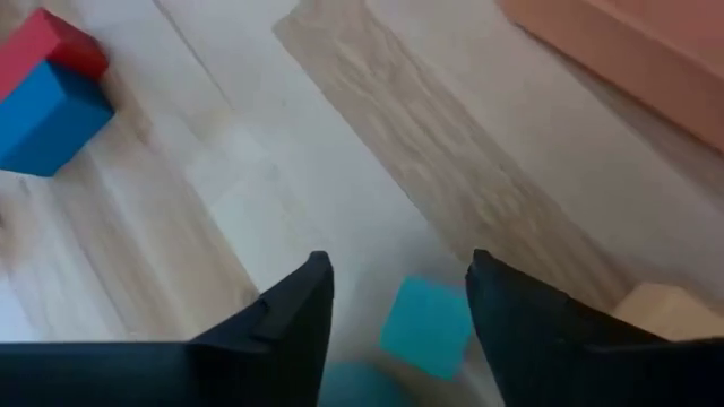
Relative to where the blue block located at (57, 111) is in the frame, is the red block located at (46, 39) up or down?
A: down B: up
B

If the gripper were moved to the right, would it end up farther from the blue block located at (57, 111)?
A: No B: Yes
B

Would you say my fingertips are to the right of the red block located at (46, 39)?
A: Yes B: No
A

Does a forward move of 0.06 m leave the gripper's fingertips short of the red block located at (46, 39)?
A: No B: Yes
B

